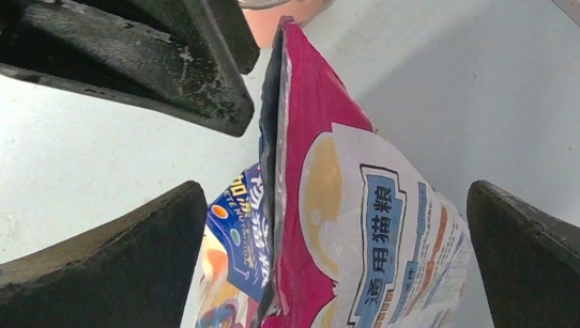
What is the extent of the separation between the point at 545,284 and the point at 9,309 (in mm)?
93

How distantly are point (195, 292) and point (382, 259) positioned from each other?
0.906ft

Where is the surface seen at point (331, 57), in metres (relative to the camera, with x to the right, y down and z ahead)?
(0.041, -0.106, 0.448)

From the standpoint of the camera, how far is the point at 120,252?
0.322 feet

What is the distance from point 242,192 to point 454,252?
128 millimetres

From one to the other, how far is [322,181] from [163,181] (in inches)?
11.84

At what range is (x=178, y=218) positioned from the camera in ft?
0.430

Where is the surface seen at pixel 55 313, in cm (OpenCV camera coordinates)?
(-3.7, 2.3, 7.7)

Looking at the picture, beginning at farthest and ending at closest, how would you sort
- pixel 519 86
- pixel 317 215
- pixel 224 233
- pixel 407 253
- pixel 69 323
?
pixel 519 86
pixel 224 233
pixel 407 253
pixel 317 215
pixel 69 323

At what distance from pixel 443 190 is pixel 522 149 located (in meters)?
0.091

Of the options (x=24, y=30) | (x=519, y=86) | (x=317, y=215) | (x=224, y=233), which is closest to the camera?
(x=24, y=30)

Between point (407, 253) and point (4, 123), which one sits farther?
point (4, 123)

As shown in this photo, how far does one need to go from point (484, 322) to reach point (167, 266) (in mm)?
382

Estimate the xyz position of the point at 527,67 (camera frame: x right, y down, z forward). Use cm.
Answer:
(24.2, -9.8, 44.2)

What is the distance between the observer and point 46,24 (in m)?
0.133

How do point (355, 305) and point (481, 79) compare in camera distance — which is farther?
point (481, 79)

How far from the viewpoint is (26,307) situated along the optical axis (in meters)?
0.071

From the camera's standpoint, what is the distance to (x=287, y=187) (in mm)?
155

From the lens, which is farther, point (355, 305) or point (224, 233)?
point (224, 233)

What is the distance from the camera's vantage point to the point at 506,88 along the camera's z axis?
1.444ft

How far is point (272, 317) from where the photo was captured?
0.484ft

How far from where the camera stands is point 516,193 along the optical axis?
1.406 ft

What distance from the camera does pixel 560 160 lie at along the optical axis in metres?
0.430
